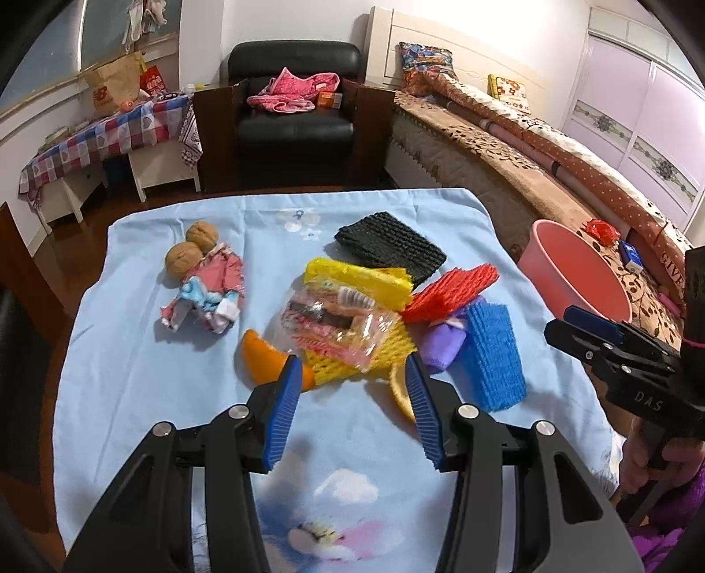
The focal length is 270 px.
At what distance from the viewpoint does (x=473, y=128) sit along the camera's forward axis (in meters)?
0.85

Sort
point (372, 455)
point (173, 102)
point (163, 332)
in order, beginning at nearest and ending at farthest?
point (372, 455) < point (163, 332) < point (173, 102)

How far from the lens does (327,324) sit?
0.595 feet

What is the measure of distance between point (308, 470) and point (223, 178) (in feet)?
4.34

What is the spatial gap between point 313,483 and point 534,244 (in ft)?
1.21

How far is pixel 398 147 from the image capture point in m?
1.15

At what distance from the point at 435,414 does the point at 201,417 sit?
0.507 ft

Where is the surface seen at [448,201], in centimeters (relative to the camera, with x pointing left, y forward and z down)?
(-13.3, 34.9, -12.4)

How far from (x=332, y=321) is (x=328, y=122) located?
1.20 metres

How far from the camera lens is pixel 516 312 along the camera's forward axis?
255mm

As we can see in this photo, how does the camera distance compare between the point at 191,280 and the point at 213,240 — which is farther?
the point at 213,240

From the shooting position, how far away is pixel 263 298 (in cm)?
22.2

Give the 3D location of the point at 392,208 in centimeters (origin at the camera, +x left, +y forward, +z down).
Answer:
(-4.8, 32.0, -10.0)

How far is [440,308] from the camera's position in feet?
0.63

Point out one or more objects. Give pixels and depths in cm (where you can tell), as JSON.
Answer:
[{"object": "bench", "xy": [132, 388], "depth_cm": 14.4}, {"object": "clear plastic wrapper", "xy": [335, 317]}, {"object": "crumpled pink paper", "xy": [207, 295], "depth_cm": 16.4}, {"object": "yellow foam net", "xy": [353, 282]}, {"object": "orange peel", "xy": [260, 361], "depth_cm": 16.2}]

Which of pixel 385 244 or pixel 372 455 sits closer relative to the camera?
pixel 372 455

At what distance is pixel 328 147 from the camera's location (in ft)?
3.66

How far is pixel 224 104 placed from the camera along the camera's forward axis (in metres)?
0.85
